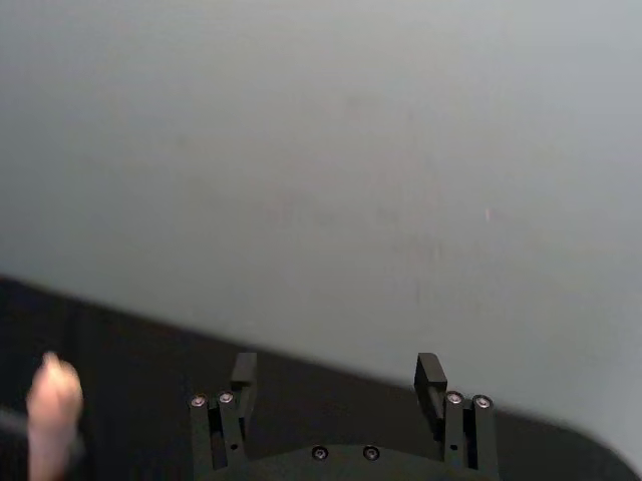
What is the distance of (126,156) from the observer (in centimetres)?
42.9

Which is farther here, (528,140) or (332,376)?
(332,376)

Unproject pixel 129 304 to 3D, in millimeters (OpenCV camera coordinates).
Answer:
(-236, 79, 490)

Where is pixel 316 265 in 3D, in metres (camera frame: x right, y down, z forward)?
(-0.003, 0.026, 0.426)

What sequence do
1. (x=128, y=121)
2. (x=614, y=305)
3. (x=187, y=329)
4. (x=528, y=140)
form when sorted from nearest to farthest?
(x=528, y=140)
(x=614, y=305)
(x=128, y=121)
(x=187, y=329)

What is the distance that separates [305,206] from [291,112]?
94 mm

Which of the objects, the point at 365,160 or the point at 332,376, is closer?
the point at 365,160

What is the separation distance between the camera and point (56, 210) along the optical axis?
46.8 centimetres

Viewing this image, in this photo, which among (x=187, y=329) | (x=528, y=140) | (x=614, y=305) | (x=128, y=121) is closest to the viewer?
(x=528, y=140)

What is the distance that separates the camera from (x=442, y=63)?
13.47 inches

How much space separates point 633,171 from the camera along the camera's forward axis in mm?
340

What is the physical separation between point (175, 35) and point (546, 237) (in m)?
0.405

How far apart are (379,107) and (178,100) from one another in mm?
203

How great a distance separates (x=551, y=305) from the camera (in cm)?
39.0

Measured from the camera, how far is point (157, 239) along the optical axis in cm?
45.5

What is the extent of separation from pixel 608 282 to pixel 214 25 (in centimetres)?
44.6

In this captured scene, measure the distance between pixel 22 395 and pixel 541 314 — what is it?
1.612ft

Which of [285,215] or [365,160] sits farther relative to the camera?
[285,215]

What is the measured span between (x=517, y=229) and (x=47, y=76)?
50.7 centimetres

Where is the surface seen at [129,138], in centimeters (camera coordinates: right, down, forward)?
(-20.3, -11.0, 42.2)

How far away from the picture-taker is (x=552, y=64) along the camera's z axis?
32.7cm

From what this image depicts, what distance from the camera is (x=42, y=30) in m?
0.403

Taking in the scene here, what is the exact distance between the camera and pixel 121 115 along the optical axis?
41.5cm
